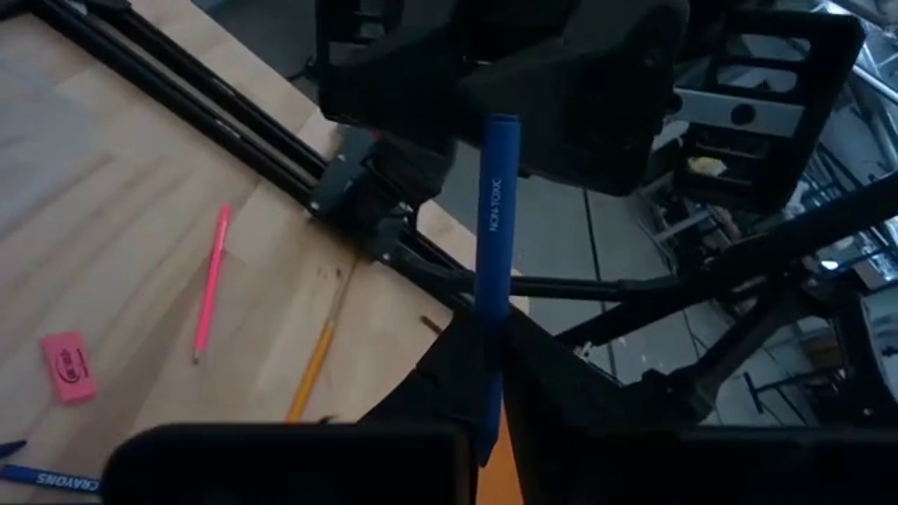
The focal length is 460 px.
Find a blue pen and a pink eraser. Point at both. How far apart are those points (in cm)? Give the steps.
Blue pen: pixel (490, 267), depth ≈ 9.7 cm
Pink eraser: pixel (69, 366), depth ≈ 31.1 cm
Offset across the image ≈ 28.3 cm
Depth offset = 31.1 - 9.7 = 21.4 cm
Total distance = sqrt(offset across the image^2 + depth offset^2) = sqrt(28.3^2 + 21.4^2) = 35.5 cm
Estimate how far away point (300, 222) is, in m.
0.531
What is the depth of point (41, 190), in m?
0.353
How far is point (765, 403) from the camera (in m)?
4.547
